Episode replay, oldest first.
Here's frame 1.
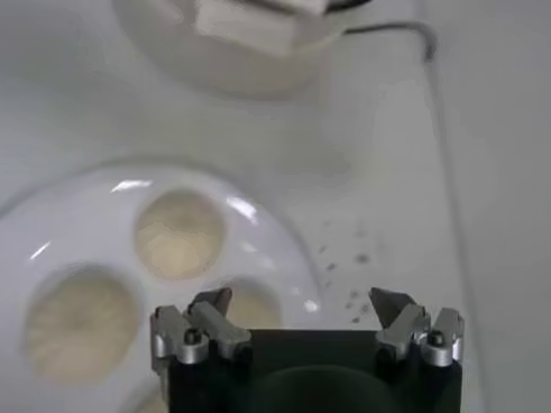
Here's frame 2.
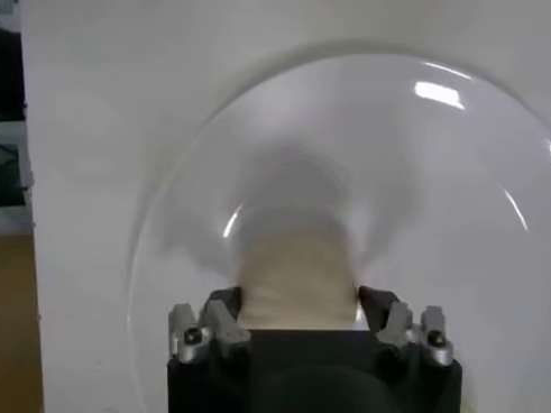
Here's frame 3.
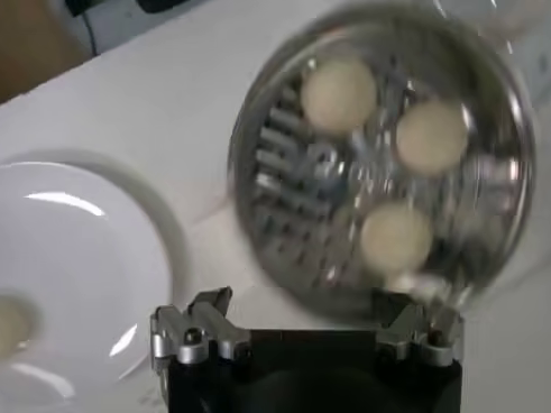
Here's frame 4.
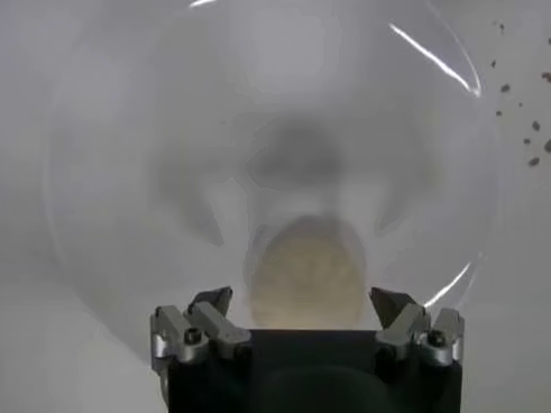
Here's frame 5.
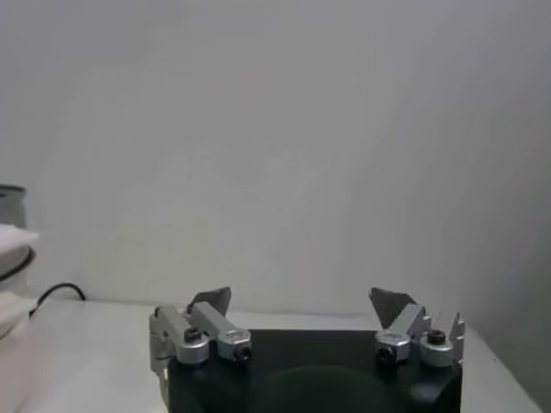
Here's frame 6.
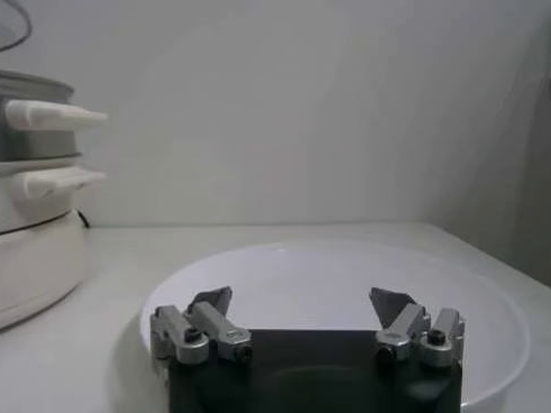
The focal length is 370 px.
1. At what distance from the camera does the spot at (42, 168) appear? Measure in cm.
34.1 cm
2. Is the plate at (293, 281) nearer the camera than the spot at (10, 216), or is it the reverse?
the spot at (10, 216)
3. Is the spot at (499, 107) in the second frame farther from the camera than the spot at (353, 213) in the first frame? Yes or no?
no
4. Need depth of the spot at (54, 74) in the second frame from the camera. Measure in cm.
25.0 cm
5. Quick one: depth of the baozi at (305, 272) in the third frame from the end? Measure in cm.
27.3 cm
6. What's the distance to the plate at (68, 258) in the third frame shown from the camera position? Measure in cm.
49.4 cm
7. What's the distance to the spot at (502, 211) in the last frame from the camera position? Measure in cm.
71.8 cm
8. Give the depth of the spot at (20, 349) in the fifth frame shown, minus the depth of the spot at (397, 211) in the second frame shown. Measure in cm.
12.8 cm
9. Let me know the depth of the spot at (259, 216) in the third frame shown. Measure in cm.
37.5 cm
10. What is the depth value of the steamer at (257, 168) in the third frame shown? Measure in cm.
37.6 cm
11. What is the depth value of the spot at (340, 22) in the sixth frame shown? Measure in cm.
63.6 cm
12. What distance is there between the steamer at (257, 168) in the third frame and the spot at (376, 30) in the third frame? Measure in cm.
17.6 cm
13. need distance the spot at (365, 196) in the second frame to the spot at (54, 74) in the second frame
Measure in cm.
22.6 cm
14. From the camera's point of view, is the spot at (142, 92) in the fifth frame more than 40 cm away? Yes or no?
yes
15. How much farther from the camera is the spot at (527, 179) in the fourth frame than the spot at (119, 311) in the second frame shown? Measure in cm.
4.8 cm
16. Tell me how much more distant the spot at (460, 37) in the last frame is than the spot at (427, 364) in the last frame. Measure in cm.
50.2 cm
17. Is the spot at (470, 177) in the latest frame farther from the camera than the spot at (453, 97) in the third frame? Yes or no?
yes
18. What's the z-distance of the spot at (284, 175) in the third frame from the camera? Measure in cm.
38.2 cm
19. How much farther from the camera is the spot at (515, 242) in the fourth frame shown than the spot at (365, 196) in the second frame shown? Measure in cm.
4.1 cm
